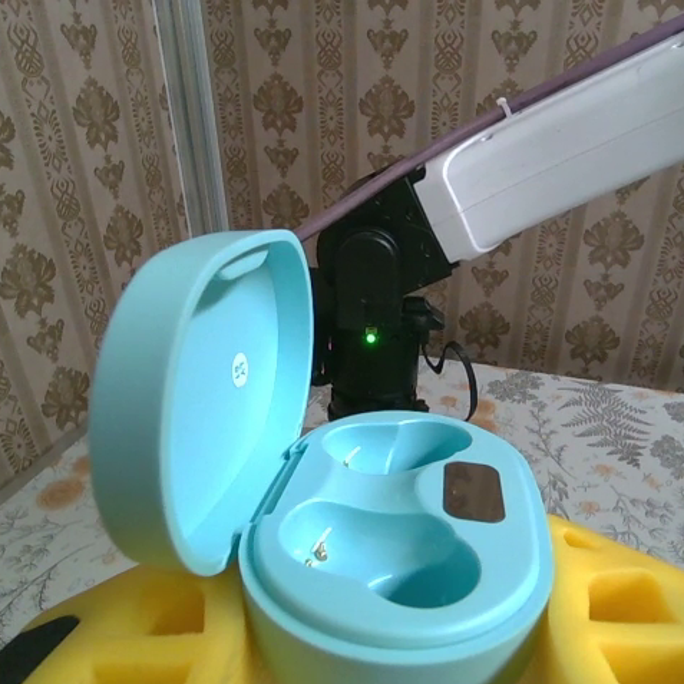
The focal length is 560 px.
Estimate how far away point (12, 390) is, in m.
0.538
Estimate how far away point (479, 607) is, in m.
0.063
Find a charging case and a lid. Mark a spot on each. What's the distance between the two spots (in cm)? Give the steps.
Charging case: at (385, 531), depth: about 8.0 cm
Lid: at (200, 393), depth: about 8.4 cm
Offset in the image plane: about 3.4 cm
Depth offset = 8.4 - 8.0 = 0.4 cm
Distance = sqrt(offset in the image plane^2 + depth offset^2) = sqrt(3.4^2 + 0.4^2) = 3.4 cm
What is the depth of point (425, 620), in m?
0.062
